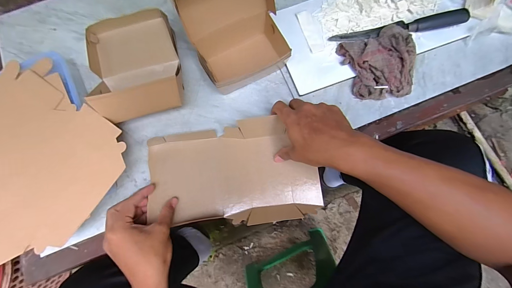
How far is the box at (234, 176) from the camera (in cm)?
42.6
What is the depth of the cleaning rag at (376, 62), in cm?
44.9
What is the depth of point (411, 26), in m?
0.456
